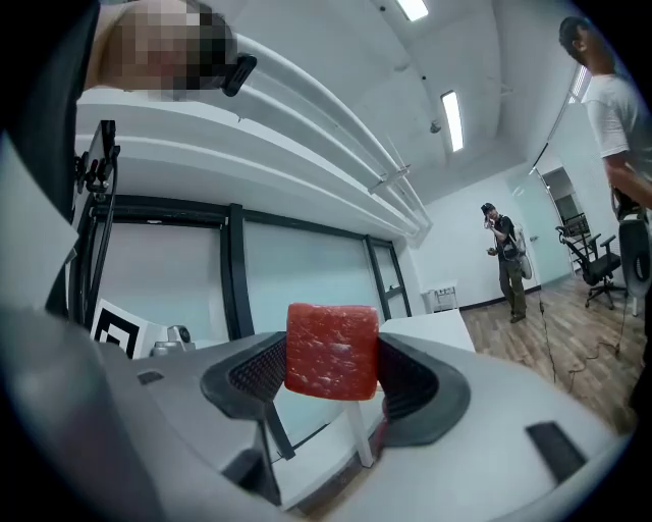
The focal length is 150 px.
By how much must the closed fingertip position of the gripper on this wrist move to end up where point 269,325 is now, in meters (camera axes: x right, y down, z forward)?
(-0.383, 0.372, 0.822)

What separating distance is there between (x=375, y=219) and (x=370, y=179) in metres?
0.612

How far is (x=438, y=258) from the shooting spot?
9.831 ft

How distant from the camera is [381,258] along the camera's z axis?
2.412 meters

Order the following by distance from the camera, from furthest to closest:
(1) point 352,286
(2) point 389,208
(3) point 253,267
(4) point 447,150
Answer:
(4) point 447,150, (2) point 389,208, (1) point 352,286, (3) point 253,267

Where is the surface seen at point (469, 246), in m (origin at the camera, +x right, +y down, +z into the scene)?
(2.913, -0.305, 2.545)

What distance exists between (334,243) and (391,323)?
97.9 centimetres

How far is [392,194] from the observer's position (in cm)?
156.3

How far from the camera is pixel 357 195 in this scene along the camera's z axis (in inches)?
58.57

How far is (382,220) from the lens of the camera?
2.012 m

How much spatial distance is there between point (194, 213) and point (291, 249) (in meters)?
0.741

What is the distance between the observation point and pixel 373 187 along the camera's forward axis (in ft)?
4.454

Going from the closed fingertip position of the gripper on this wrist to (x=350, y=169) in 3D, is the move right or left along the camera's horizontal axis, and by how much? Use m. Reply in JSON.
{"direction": "right", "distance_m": 0.178}

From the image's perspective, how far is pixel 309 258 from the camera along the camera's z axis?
1347 millimetres

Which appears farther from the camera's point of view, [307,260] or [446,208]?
[446,208]

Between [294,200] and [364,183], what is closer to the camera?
[294,200]

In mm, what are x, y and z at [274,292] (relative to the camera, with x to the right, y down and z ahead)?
(-381, 219, 1031)

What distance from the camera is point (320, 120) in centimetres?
146.4

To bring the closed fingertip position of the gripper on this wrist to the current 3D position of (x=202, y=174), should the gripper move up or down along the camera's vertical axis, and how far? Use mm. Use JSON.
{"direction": "up", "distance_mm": 485}

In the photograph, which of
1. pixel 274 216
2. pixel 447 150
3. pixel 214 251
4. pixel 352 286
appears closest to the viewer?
pixel 214 251

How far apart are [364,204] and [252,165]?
4.116 feet

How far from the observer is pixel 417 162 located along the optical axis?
105.70 inches

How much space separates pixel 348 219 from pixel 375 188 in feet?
1.311

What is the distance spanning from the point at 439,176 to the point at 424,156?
0.700 metres

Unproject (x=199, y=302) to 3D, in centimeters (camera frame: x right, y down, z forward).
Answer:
(-71.7, 22.9, 68.7)

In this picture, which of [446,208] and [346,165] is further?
[446,208]

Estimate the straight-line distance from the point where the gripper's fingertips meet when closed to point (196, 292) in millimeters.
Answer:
944
